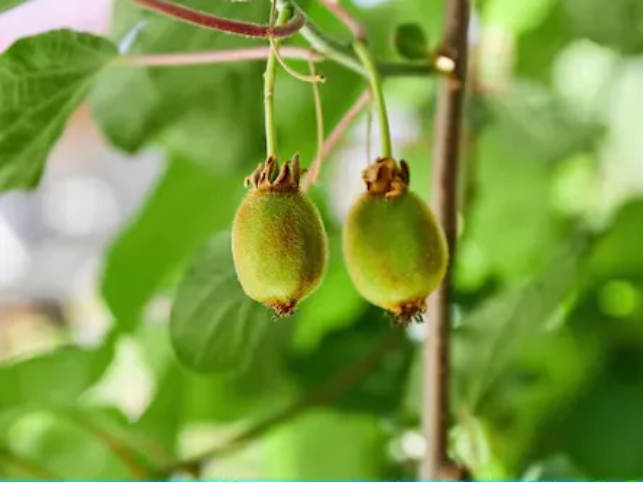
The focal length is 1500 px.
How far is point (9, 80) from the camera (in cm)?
40.9
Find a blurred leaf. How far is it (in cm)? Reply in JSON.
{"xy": [191, 84], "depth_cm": 50.6}
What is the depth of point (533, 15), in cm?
80.1
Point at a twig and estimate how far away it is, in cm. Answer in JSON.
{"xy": [290, 410], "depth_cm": 59.1}
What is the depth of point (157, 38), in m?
0.463
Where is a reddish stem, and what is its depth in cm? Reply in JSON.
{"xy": [206, 16], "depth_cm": 37.6}
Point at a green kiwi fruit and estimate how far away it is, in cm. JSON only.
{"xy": [394, 243], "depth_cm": 36.5}
